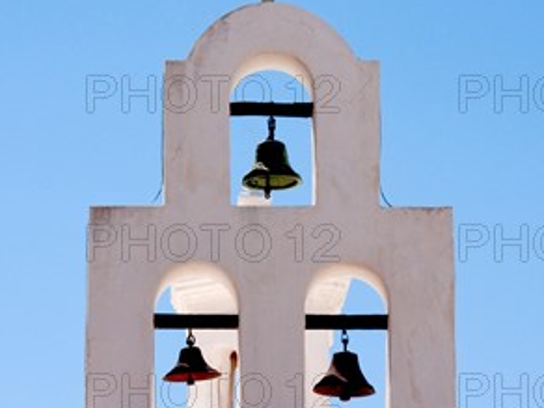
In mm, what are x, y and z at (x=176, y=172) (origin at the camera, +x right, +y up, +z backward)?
(-707, 233, -21280)

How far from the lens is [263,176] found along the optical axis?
2252 cm

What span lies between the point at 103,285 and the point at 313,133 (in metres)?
1.96

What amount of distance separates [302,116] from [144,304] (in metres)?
1.99

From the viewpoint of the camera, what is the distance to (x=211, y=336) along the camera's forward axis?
23.8 meters

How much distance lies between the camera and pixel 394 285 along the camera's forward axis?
69.3 ft

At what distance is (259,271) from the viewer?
21124 mm

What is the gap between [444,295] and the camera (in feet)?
69.3

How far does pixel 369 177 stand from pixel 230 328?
4.98 ft

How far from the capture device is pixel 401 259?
21155 millimetres

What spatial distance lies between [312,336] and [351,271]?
2396mm

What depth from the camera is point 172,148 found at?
21339 millimetres

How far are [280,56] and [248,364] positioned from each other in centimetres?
240

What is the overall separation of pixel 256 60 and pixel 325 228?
56.7 inches

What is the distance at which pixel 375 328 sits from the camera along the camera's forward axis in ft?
69.7

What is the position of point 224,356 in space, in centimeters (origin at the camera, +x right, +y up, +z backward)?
(-39, -126, -2381)

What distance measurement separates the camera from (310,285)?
69.4ft

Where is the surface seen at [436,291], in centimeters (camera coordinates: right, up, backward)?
(120, -64, -2111)
